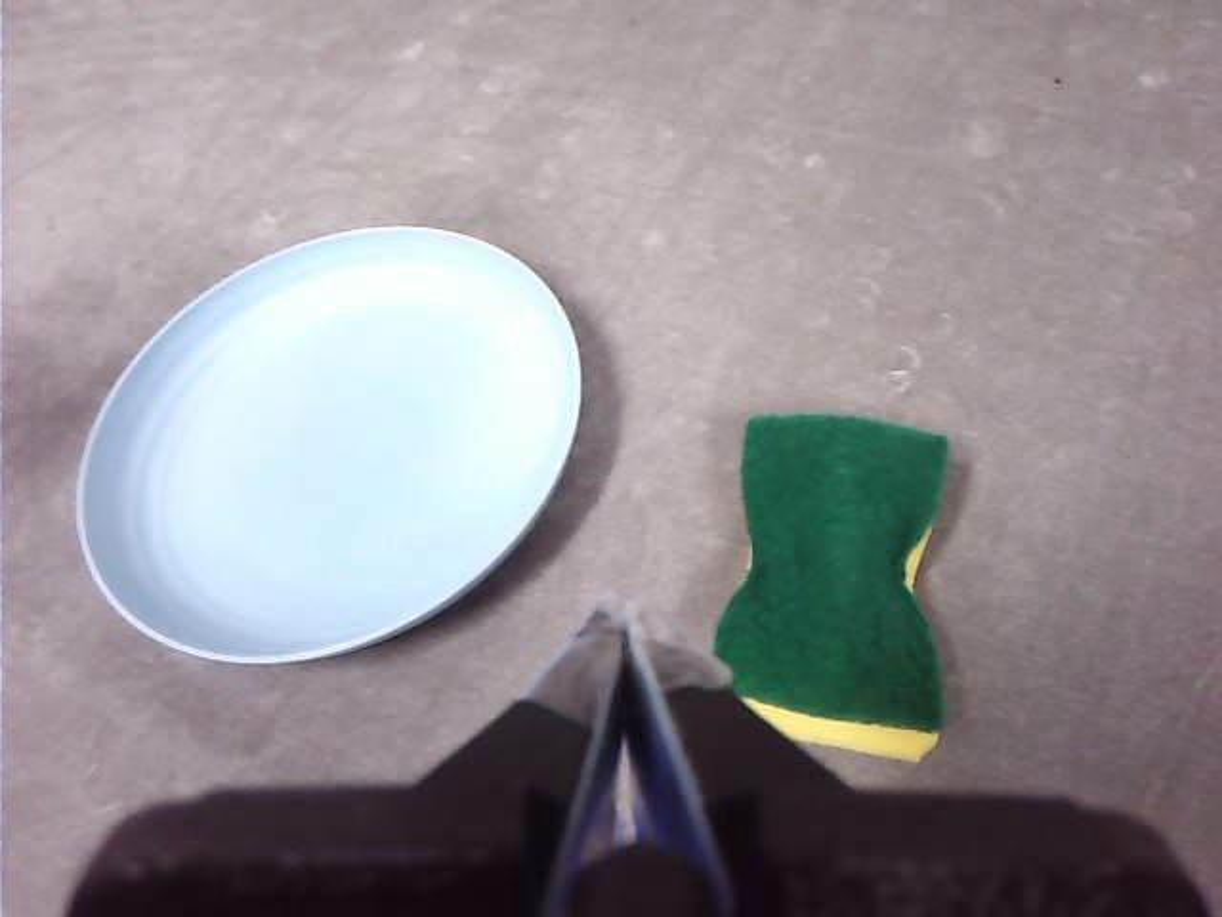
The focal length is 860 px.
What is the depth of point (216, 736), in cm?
29.9
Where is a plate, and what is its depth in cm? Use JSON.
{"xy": [337, 438], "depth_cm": 35.2}
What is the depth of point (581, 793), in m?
0.084
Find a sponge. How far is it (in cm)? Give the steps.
Location: (825, 640)
Edge pixels: (828, 742), (835, 415)
Size in the image = sqrt((835 - 828)**2 + (742 - 415)**2) = 327 px
Real size ~ 10.3 cm
Depth = focal length * real size / size in the image = 860 * 10.3 / 327 = 27.1 cm
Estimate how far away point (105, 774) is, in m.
0.298
